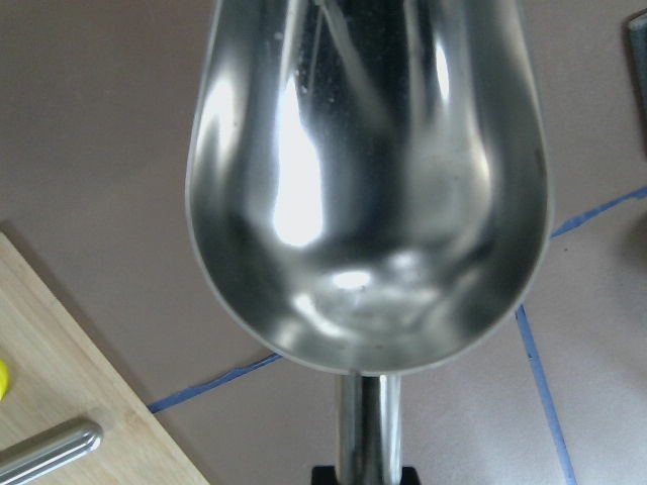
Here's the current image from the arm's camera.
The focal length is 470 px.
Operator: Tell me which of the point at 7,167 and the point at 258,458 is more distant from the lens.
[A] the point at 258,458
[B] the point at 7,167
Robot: [A]
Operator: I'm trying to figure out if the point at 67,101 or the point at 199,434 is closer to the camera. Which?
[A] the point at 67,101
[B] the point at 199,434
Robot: [A]
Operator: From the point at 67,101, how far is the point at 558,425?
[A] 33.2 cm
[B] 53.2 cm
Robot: [B]
